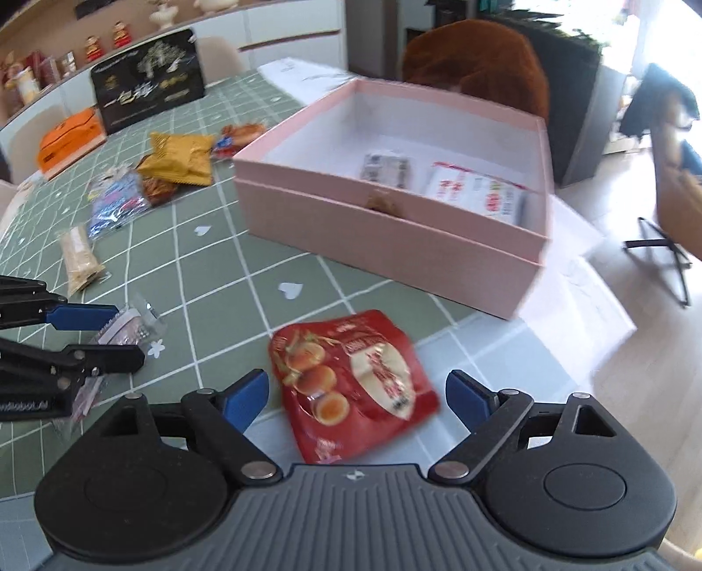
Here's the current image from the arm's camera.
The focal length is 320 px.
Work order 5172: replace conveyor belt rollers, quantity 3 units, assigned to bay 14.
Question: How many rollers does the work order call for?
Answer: 3 units

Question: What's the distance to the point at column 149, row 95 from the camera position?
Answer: 0.468 m

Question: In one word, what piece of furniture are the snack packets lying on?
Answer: Table

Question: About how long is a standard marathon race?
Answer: About 42 kilometres (26 miles)

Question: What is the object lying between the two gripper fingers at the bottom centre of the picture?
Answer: It is a shiny red packet with round golden-brown food pictured on it.

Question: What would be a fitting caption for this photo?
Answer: A robot gripper reaches toward a snack packet on a table beside an open box.

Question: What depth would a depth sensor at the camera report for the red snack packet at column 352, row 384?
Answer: 0.131 m

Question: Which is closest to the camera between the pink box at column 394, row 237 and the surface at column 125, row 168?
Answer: the pink box at column 394, row 237

